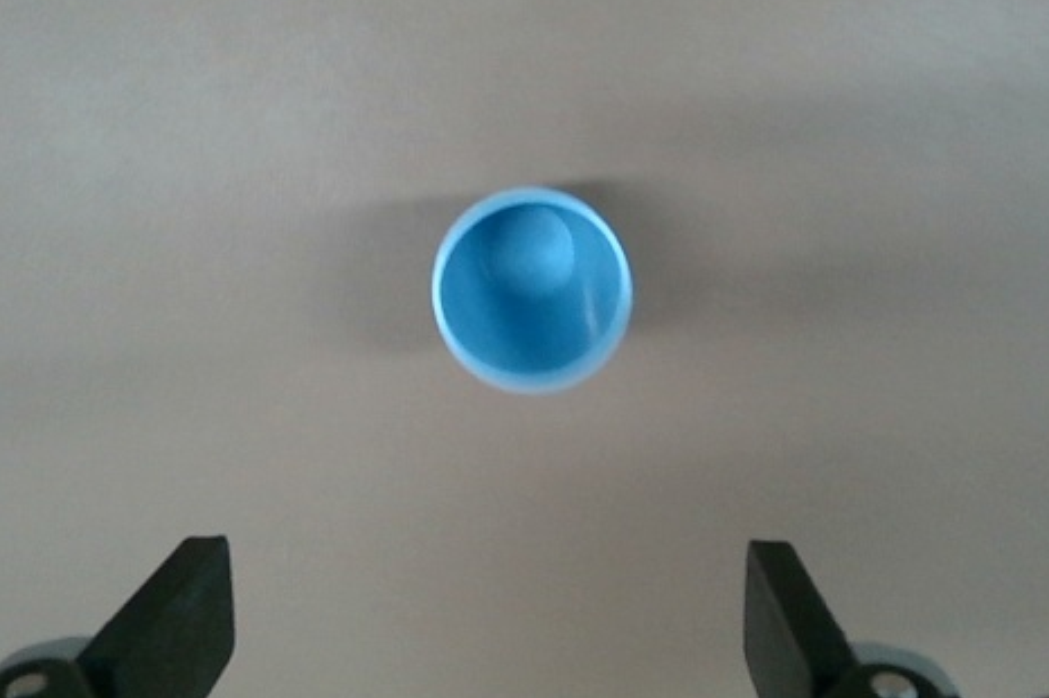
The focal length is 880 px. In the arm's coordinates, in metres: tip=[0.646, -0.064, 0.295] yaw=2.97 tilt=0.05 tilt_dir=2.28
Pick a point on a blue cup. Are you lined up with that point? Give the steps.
Blue cup: pixel (532, 291)
Going straight down, the gripper lands at: (497, 365)
Offset right in the image ~ 0.016 m
Offset up in the image ~ 0.015 m
Image right, in the arm's axes = (cos(yaw), sin(yaw)) = (cos(2.97), sin(2.97)) = (-0.985, 0.171)
Image up, in the arm's axes = (-sin(yaw), cos(yaw)) = (-0.171, -0.985)
Move = offset right * image right + offset up * image up = 0.016 * (-0.985, 0.171) + 0.015 * (-0.171, -0.985) = (-0.018, -0.012) m
New position = tip + move = (0.646, -0.064) + (-0.018, -0.012) = (0.628, -0.076) m
Distance to move = sqrt((-0.018)**2 + (-0.012)**2) = 0.022 m
Lined up (within 0.02 m)? 0.022 >= 0.02, so no
